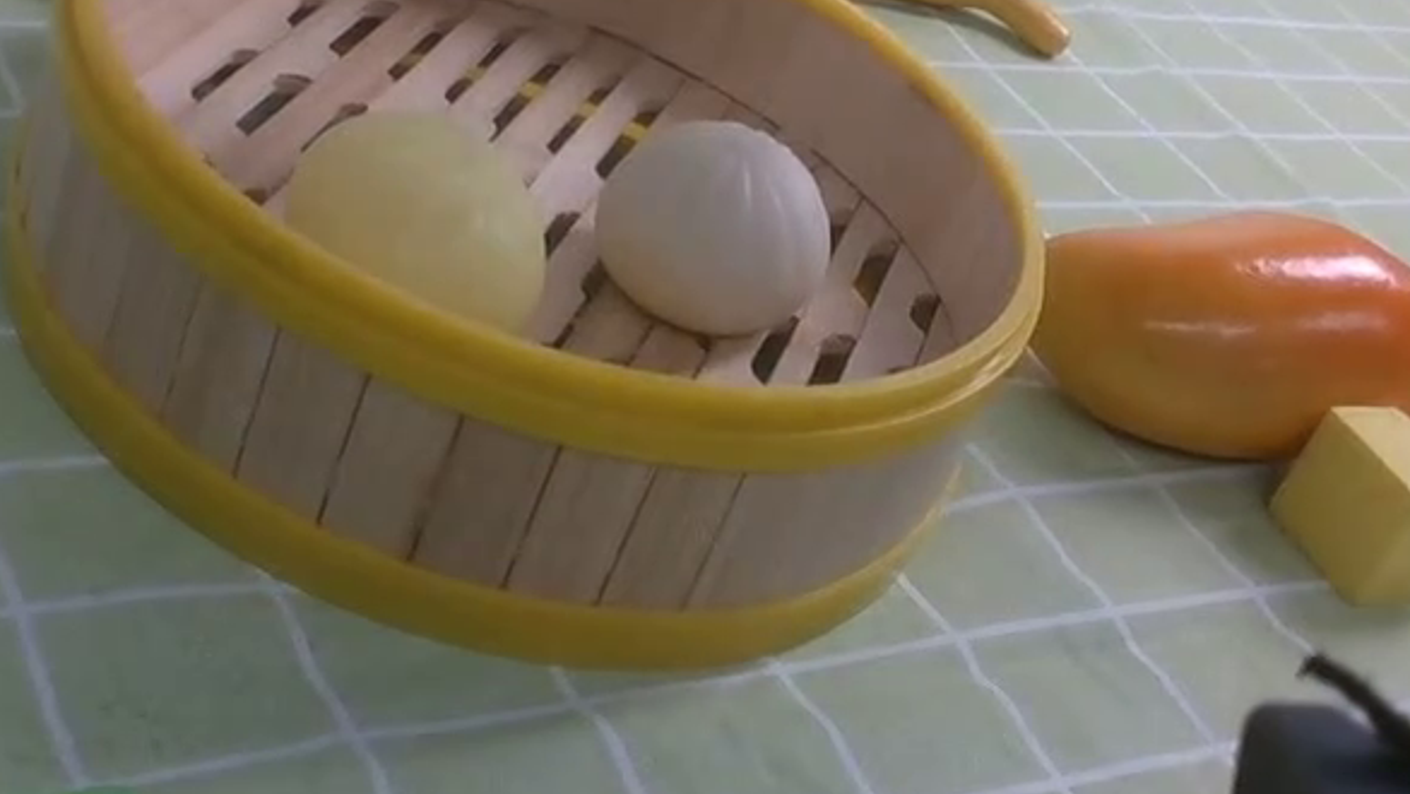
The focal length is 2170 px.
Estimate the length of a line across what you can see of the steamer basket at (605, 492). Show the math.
Physical size: about 19.7 cm
Opposite edges: (58, 35), (951, 481)
Size in the image = sqrt((951 - 58)^2 + (481 - 35)^2) = 998 px
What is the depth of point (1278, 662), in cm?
49.5
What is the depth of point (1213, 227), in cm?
54.5
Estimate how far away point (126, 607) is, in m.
0.386
